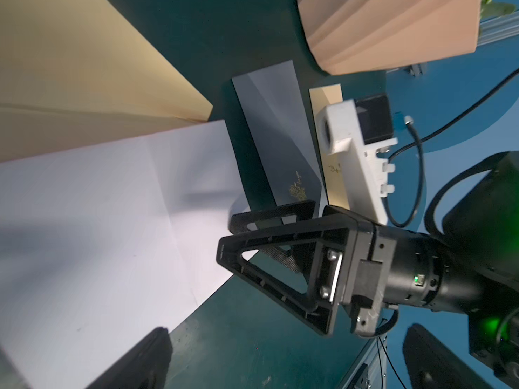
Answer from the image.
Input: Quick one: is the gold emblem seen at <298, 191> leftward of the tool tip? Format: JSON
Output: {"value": false}
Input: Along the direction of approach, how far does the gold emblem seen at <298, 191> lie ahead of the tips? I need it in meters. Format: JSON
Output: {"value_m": 0.170}
